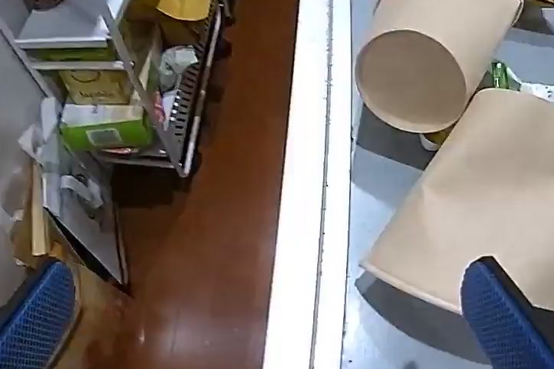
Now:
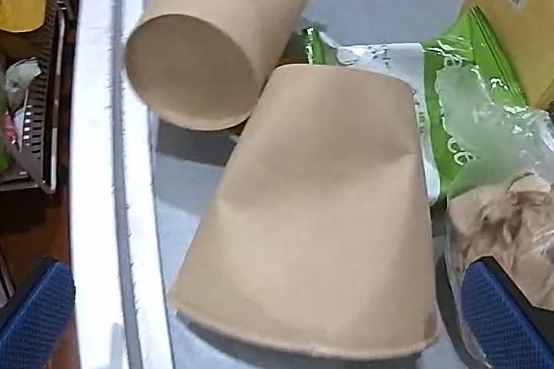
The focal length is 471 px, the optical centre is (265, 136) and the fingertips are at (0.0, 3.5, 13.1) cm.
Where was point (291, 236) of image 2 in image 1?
[477, 227]
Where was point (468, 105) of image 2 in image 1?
out of view
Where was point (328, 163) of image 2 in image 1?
[514, 171]
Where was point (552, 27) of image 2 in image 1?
out of view
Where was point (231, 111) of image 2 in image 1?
[437, 118]
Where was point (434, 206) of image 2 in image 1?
out of view
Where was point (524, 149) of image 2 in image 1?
out of view
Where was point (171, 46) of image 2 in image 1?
[401, 57]
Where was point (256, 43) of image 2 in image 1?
[468, 67]
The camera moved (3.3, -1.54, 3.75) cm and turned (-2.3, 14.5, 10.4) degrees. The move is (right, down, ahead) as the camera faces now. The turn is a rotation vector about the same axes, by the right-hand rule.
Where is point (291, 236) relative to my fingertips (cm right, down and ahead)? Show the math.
Match in image 1: (477, 227)
Lens distortion: too large to triangulate
Depth by eye ≈ 13.9 cm
Right of the camera = (x - centre x) × depth / focal length = (291 - 265) × 13.9 / 471 = 0.8 cm
Down from the camera = (y - centre y) × depth / focal length = (236 - 136) × 13.9 / 471 = 3.0 cm
From the fingertips = (right, down, depth) - fingertips = (0.8, 3.0, 13.9) - (0.0, 3.5, 13.1) = (0.8, -0.5, 0.8) cm
Between the fingers? maybe
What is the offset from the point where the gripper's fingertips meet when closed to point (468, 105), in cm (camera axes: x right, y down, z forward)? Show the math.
Match in image 1: out of view, so can't triangulate
Depth by eye ≈ 17.5 cm
Right of the camera ≈ 8.1 cm
Down from the camera ≈ -1.2 cm
From the fingertips = (right, down, depth) - fingertips = (8.1, -1.2, 17.5) - (0.0, 3.5, 13.1) = (8.1, -4.7, 4.4) cm
Between the fingers? no
